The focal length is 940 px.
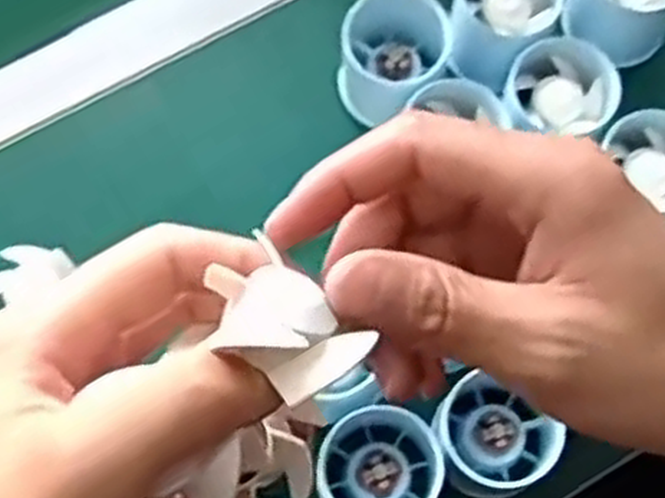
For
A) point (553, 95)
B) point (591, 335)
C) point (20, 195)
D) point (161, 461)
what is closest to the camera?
point (161, 461)

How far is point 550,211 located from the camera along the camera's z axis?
24.1 cm

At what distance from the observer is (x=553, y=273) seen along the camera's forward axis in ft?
0.801

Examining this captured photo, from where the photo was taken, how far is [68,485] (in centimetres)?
19.7

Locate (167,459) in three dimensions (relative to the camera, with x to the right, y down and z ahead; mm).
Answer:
(-37, 47, 209)

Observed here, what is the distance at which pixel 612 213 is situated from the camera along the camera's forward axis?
9.39 inches

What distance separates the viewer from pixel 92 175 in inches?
21.84

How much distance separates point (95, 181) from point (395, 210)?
12.96 inches

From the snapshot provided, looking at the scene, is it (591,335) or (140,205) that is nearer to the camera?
(591,335)

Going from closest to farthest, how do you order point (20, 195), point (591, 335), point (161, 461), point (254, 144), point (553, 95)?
point (161, 461), point (591, 335), point (553, 95), point (20, 195), point (254, 144)

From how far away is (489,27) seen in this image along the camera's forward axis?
45.9 centimetres

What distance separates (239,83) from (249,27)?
0.034 metres

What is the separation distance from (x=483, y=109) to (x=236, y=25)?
0.555ft

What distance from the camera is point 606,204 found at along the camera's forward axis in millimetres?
238

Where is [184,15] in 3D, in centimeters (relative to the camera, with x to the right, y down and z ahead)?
(-8.5, -13.4, 54.8)

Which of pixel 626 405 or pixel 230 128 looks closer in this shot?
pixel 626 405

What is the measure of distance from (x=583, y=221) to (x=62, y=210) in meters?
0.381

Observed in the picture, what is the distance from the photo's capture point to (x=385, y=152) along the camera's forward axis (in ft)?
0.821

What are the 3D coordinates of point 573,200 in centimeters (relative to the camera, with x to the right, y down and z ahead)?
(6.2, -1.3, 23.9)

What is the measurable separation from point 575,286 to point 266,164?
1.220 feet

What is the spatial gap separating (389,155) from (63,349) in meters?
0.097

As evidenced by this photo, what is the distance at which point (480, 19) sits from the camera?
46.1 centimetres

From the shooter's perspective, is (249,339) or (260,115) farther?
(260,115)
